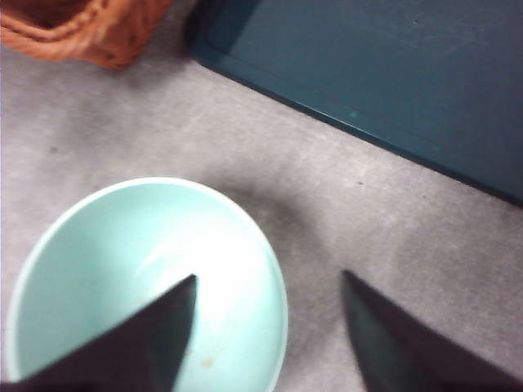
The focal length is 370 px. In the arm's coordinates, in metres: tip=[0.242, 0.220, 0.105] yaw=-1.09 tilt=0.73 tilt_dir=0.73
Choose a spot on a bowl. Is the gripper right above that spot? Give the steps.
Bowl: at (136, 236)
Going straight down, the gripper lands at: (290, 293)
Gap right in the picture ≈ -0.084 m
Gap up in the picture ≈ 0.031 m
Picture right, in the arm's axes = (cos(yaw), sin(yaw)) = (cos(-1.09), sin(-1.09)) = (0.462, -0.887)
Picture up, in the arm's axes = (-sin(yaw), cos(yaw)) = (0.887, 0.462)
Move = gap right × picture right + gap up × picture up = -0.084 × (0.462, -0.887) + 0.031 × (0.887, 0.462) = (-0.011, 0.089) m
Target = tip + move = (0.242, 0.220) + (-0.011, 0.089) = (0.231, 0.309) m
Length of the move = √((-0.011)² + 0.089²) = 0.090 m
Lined up (within 0.02 m)? 0.090 ≥ 0.02, so no
